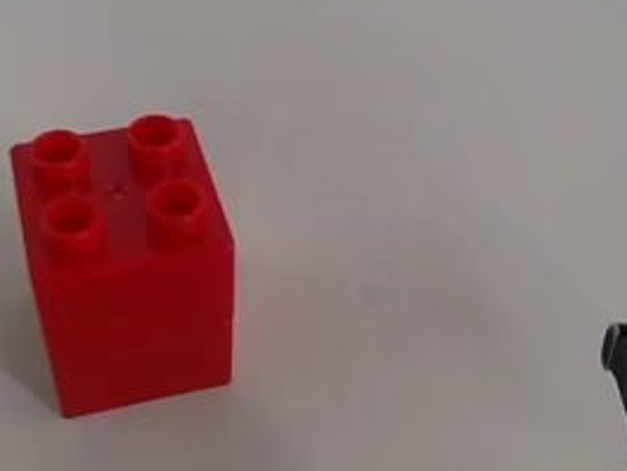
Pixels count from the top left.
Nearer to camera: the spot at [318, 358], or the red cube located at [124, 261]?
Between the spot at [318, 358] and the red cube located at [124, 261], the one that comes first in depth is the red cube located at [124, 261].
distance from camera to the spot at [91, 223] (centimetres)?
From the lens, the spot at [91, 223] is about 13.6 centimetres away.
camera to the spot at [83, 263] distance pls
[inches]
In camera coordinates, the spot at [83, 263] has a depth of 5.3 inches.
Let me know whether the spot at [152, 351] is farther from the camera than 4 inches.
yes
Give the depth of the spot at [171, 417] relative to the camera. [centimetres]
The distance between the lens and the spot at [171, 417] is 15.8 centimetres.
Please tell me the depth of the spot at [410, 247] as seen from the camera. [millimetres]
The distance between the lens and the spot at [410, 247] is 180 millimetres.
